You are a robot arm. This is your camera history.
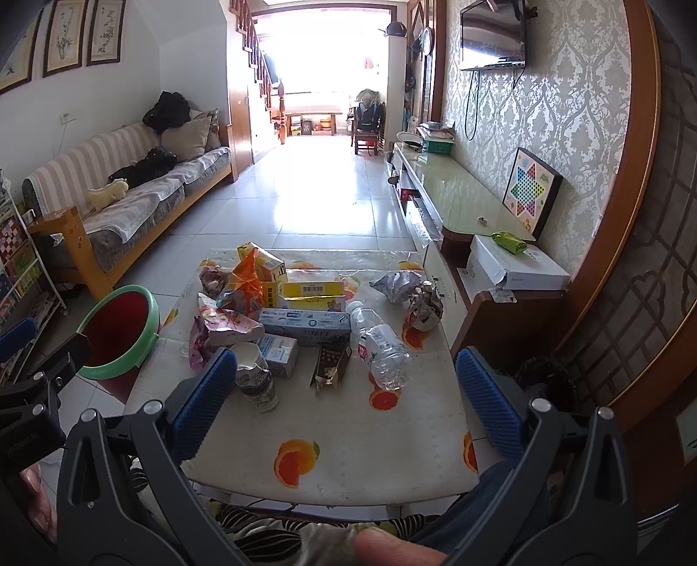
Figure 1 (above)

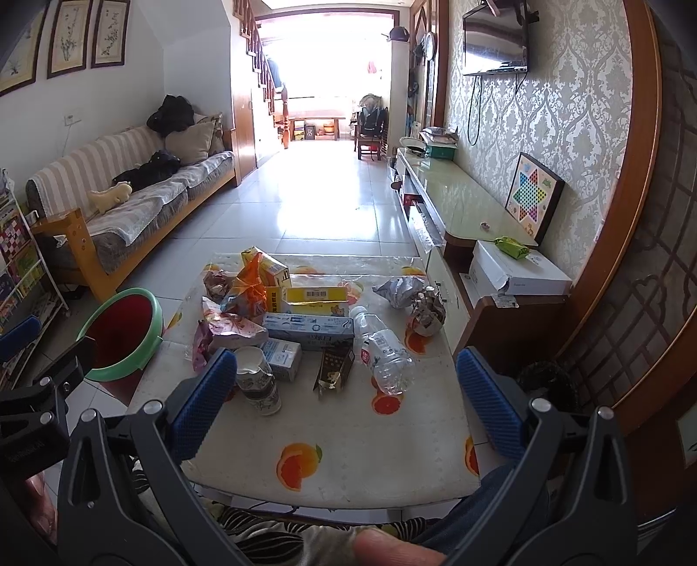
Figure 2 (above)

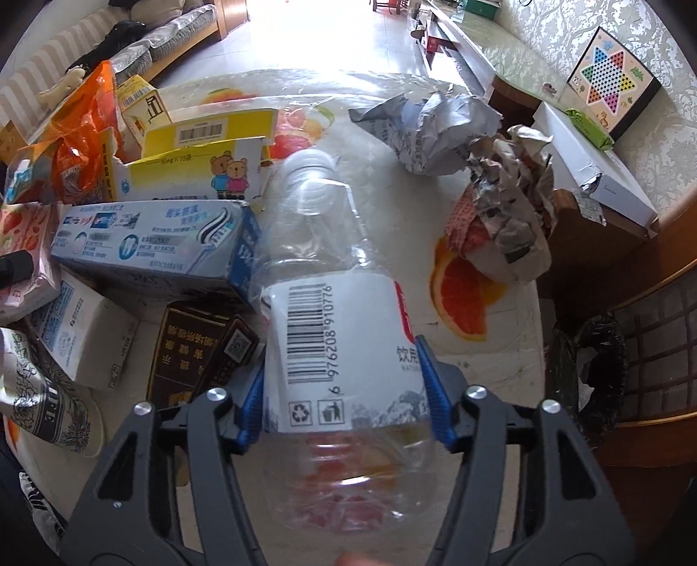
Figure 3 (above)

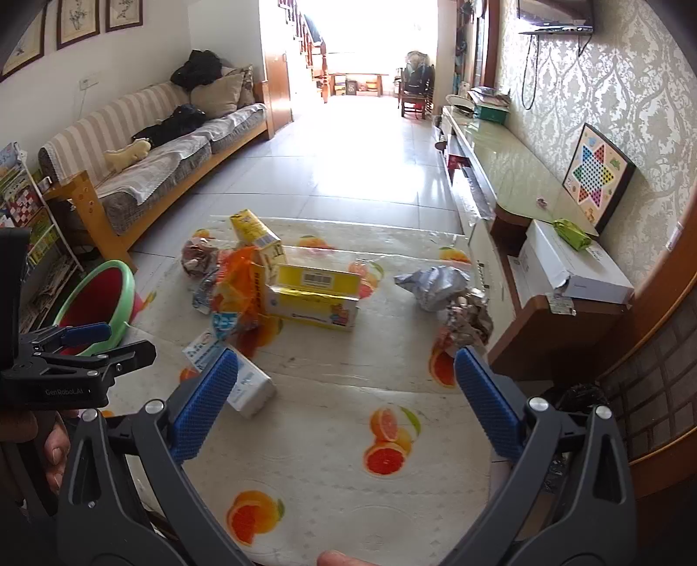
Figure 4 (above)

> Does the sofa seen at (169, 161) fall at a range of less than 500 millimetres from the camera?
Nope
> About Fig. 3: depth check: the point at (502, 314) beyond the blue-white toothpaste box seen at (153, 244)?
Yep
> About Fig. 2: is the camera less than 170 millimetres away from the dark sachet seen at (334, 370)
Nope
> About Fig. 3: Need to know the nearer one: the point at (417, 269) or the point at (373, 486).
Pretty sure it's the point at (373, 486).
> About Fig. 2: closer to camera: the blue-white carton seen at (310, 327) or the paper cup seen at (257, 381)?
The paper cup is closer.
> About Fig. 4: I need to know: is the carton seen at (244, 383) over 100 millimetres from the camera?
Yep
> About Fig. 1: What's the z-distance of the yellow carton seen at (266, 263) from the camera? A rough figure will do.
507 millimetres or so.
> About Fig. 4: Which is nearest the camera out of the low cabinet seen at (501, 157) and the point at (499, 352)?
The point at (499, 352) is closest.
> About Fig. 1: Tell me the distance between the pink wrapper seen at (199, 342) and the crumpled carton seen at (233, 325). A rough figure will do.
About 86 millimetres, straight-line.
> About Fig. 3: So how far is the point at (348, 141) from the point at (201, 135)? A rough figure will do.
Just about 111 millimetres.
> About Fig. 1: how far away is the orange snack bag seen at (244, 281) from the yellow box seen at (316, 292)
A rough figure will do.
That's roughly 137 millimetres.
